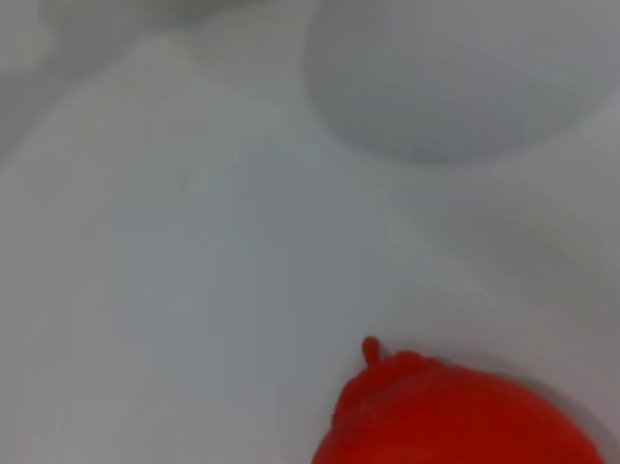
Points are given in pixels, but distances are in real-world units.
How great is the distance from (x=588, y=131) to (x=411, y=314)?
0.093m

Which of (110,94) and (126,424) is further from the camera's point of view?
(110,94)

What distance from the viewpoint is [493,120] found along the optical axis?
0.254 m

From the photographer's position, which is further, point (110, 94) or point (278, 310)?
point (110, 94)

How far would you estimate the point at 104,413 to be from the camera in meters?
0.254

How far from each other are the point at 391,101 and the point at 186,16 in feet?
0.440

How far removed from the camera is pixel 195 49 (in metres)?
0.333

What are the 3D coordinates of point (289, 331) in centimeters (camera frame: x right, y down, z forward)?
(-0.8, 3.7, 24.2)

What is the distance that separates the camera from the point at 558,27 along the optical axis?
26.3cm

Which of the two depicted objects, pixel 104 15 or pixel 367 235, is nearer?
pixel 367 235

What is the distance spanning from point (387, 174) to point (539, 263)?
2.70 inches

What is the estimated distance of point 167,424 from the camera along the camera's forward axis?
0.243m

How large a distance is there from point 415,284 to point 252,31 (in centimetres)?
16.3

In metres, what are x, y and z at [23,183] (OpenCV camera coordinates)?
(-0.141, -0.024, 0.331)

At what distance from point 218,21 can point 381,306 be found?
0.601 ft

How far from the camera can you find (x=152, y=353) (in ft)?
0.850

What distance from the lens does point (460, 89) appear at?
0.873 ft

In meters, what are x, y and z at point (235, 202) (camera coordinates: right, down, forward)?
(-0.031, -0.013, 0.279)

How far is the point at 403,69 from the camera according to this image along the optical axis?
281 mm

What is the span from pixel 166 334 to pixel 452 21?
178mm

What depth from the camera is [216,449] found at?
231 millimetres
